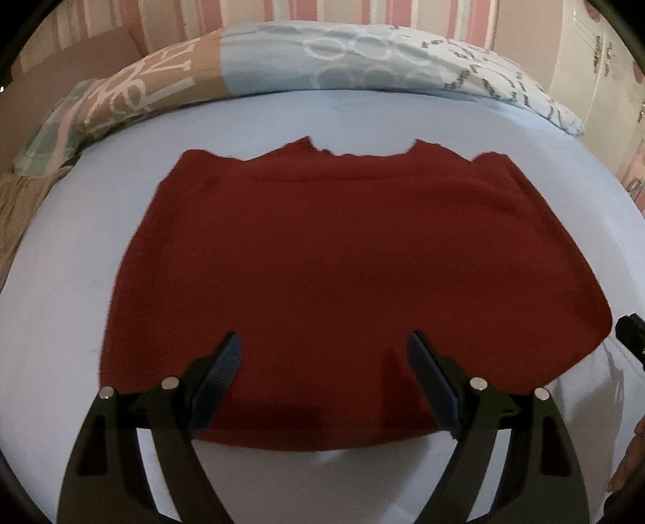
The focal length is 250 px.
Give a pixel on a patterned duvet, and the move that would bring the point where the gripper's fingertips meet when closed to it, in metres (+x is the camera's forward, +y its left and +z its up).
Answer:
[281, 60], offset (0.253, 0.085, 0.459)

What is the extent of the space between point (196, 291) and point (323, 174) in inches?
5.56

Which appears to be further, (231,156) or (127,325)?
(231,156)

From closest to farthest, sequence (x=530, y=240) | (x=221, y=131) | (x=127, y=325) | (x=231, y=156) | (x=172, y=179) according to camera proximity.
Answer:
(x=127, y=325), (x=530, y=240), (x=172, y=179), (x=231, y=156), (x=221, y=131)

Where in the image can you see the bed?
(60,282)

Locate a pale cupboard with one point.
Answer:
(596, 72)

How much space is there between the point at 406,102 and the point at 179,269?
18.97 inches

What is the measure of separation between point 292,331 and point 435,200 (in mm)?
150

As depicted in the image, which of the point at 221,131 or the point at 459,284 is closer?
the point at 459,284

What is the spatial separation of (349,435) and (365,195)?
167 millimetres

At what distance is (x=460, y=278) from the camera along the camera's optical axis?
5.79 inches

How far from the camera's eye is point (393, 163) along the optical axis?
215 millimetres

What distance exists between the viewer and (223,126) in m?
0.347

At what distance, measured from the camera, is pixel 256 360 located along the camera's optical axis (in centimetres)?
12.5

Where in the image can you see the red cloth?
(346, 290)

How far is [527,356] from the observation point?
0.114 metres

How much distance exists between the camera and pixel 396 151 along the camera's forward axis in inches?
10.89

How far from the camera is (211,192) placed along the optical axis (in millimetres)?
199

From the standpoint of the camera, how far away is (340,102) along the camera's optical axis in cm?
38.3

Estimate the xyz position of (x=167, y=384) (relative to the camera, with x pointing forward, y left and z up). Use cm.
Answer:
(6.5, 5.3, -4.1)

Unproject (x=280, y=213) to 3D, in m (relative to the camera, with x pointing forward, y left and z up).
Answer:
(0.180, 0.031, 0.038)
